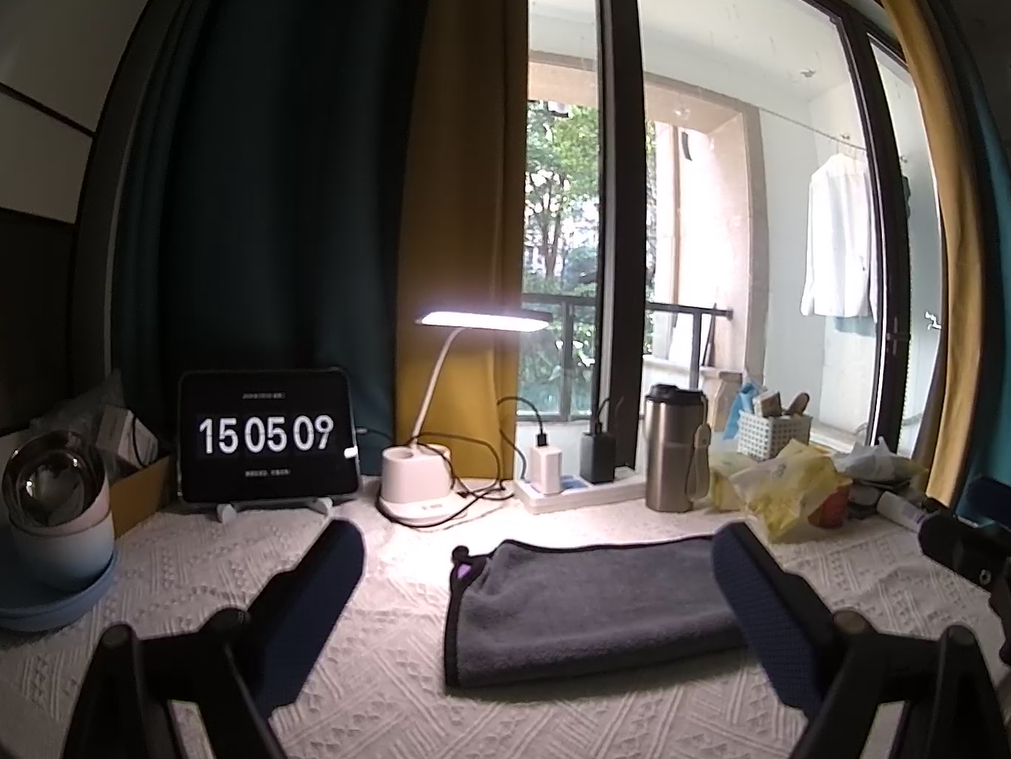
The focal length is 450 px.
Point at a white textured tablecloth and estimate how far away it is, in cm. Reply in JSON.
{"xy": [464, 737], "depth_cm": 21.5}
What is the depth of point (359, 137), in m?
0.509
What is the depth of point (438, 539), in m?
0.489
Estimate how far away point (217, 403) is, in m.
0.493
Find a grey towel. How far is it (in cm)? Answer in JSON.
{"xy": [589, 608], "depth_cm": 35.3}
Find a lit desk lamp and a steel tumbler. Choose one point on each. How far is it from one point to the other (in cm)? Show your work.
Lit desk lamp: at (420, 487), depth ≈ 56.5 cm
Steel tumbler: at (676, 457), depth ≈ 56.9 cm
Offset in the image plane ≈ 33.5 cm
Depth offset = 56.9 - 56.5 = 0.4 cm
Total distance = √(offset in the image plane² + depth offset²) = √(33.5² + 0.4²) = 33.5 cm
